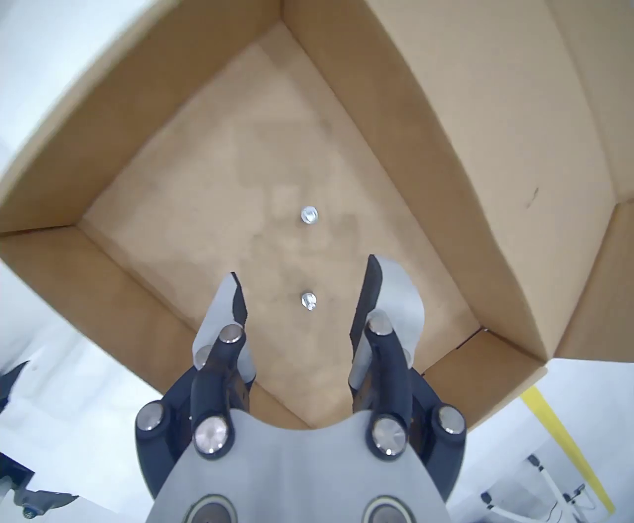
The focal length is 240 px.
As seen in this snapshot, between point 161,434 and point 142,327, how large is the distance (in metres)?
0.124

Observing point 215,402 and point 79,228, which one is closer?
point 215,402

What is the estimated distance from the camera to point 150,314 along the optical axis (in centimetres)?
17.8

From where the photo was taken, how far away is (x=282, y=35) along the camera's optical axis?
0.148m

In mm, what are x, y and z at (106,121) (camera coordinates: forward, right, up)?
(114, -103, 72)

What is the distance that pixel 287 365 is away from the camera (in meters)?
0.222

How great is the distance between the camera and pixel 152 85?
0.381ft

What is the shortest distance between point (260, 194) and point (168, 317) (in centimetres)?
12.0

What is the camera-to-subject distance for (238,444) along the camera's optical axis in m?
0.057

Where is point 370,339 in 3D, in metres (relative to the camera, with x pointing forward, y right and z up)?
(0.081, 0.020, -0.026)

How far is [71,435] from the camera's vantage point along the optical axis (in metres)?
0.223

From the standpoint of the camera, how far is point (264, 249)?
0.191 metres

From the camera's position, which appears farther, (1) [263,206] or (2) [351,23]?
(1) [263,206]

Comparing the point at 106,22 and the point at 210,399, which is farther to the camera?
the point at 106,22

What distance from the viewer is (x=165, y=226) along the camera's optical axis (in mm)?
177

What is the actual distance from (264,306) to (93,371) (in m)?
0.165

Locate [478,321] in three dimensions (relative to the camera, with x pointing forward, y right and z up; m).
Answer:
(0.234, 0.165, -0.057)

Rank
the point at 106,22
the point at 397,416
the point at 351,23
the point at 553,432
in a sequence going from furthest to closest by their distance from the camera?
the point at 553,432, the point at 106,22, the point at 351,23, the point at 397,416

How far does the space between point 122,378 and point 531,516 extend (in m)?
2.947

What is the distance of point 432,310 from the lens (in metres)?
0.226

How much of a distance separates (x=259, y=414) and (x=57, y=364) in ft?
0.608

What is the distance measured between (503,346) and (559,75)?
0.711 ft

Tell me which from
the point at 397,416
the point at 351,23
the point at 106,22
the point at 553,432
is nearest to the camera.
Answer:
the point at 397,416
